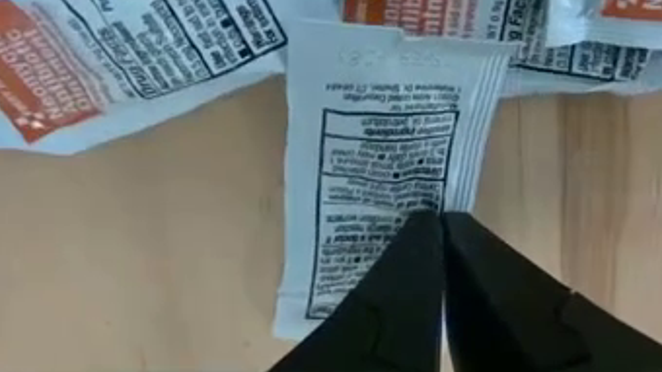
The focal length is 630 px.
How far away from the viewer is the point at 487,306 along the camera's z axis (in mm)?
77

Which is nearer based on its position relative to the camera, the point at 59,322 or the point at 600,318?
the point at 600,318

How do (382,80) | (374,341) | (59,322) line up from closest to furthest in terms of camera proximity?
(374,341) → (382,80) → (59,322)

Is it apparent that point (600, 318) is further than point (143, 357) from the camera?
No

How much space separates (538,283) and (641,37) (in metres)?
0.038

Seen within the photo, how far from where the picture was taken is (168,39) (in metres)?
0.092

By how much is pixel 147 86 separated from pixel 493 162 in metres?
0.055

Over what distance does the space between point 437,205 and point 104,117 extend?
53 mm

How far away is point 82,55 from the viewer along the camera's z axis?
0.310 feet

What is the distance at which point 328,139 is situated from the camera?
9.8cm

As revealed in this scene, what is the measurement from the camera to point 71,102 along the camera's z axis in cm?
9.9

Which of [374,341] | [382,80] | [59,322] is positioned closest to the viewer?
[374,341]

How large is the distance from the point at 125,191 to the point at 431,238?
0.050 metres

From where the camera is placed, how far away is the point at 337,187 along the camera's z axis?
102mm

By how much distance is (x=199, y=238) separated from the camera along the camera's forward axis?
0.362 ft

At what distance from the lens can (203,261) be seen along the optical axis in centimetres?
11.3

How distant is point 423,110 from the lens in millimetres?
95

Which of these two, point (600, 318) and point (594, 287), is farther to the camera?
point (594, 287)

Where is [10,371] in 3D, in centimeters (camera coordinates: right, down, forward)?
(-6.0, 3.5, 12.8)

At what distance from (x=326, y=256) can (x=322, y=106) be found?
26mm

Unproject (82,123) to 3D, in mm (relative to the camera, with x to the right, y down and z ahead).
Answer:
(-38, -10, 100)

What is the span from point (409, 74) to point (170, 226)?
0.157 ft

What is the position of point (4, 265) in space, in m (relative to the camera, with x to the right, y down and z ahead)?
(-0.056, 0.014, 0.117)
